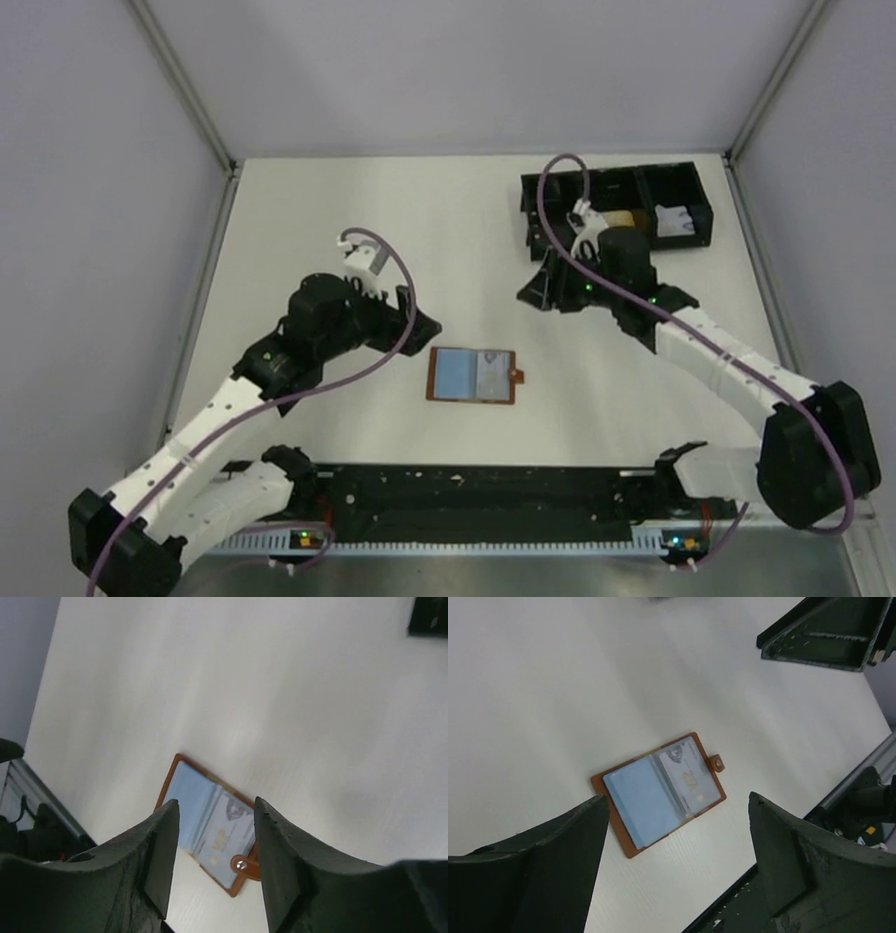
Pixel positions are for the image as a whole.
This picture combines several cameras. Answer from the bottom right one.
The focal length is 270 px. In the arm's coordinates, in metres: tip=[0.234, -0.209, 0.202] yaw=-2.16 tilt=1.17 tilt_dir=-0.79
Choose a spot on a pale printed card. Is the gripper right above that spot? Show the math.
Pale printed card: at (689, 775)
Going straight down, the gripper lands at: (610, 819)
Offset right in the picture ≈ 0.098 m
Offset up in the picture ≈ 0.060 m
Picture right, in the arm's axes = (cos(yaw), sin(yaw)) = (cos(-2.16), sin(-2.16)) = (-0.556, -0.831)
Picture up, in the arm's axes = (-sin(yaw), cos(yaw)) = (0.831, -0.556)
Move = offset right × picture right + offset up × picture up = 0.098 × (-0.556, -0.831) + 0.060 × (0.831, -0.556) = (-0.005, -0.115) m
Goal = tip + move = (0.234, -0.209) + (-0.005, -0.115) = (0.229, -0.324) m
Length of the move = √((-0.005)² + (-0.115)²) = 0.115 m
Lined up (within 0.02 m)? 0.115 ≥ 0.02, so no
